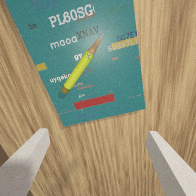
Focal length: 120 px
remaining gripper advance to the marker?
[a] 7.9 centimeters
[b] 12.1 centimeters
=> a
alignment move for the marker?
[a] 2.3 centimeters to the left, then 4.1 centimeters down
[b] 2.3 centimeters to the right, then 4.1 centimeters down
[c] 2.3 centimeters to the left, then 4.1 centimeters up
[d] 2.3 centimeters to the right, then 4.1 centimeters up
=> c
